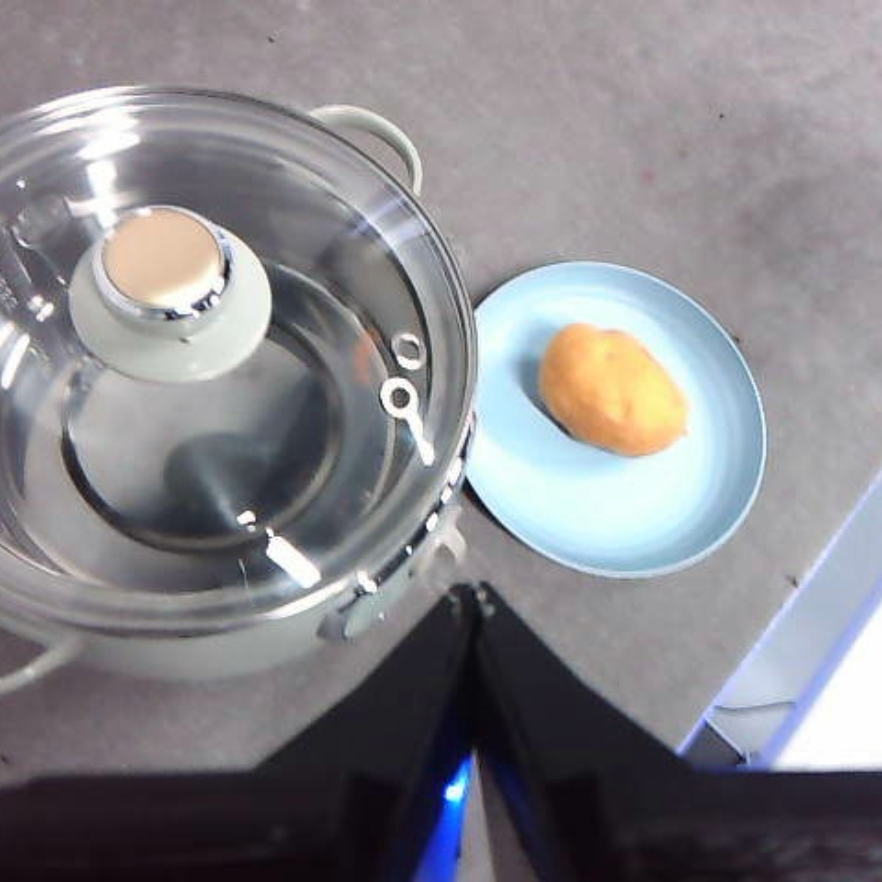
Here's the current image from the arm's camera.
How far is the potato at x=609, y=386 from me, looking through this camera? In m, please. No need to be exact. 0.46 m.
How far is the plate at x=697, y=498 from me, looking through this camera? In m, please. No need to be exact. 0.50 m.
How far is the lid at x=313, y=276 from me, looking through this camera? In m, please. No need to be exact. 0.44 m.
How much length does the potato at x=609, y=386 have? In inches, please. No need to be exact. 4 in.
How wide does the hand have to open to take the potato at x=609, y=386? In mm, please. 64 mm.
